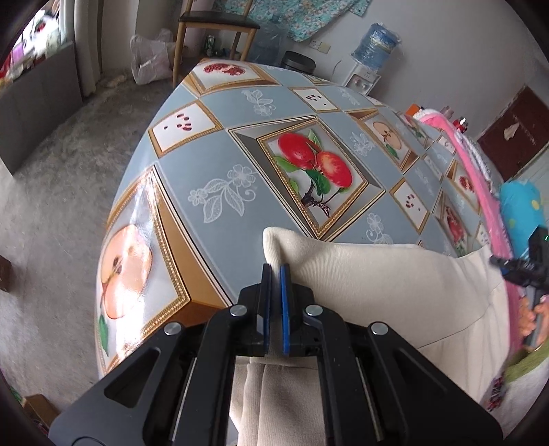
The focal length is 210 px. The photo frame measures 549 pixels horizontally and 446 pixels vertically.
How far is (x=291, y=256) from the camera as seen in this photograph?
13.1cm

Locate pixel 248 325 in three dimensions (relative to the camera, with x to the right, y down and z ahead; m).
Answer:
(-0.010, 0.041, 0.072)

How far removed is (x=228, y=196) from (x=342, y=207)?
10.4 cm

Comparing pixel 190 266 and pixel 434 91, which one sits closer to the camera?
pixel 190 266

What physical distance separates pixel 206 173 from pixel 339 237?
120 mm

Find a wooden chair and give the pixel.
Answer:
[213, 20]

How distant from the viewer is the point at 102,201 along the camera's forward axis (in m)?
0.533

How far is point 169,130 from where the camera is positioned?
175 mm

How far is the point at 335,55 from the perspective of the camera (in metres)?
1.308

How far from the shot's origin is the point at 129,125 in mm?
697

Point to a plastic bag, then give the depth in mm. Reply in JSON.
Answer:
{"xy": [150, 58], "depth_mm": 755}

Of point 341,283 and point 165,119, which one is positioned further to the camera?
point 165,119

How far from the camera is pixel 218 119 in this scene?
0.189 metres

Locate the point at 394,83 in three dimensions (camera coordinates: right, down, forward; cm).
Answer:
(110.1, -125.8, 143.4)

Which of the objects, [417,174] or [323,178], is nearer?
[323,178]

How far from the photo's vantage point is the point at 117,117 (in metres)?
0.689

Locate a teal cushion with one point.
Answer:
(517, 205)

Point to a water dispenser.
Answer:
(373, 45)

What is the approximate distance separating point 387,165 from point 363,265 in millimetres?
188

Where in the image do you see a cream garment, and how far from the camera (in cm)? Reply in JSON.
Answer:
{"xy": [377, 281], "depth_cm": 13.2}

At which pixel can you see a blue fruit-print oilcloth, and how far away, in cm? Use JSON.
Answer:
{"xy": [240, 144], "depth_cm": 18.1}

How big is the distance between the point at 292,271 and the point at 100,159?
876 mm

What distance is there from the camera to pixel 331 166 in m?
0.212
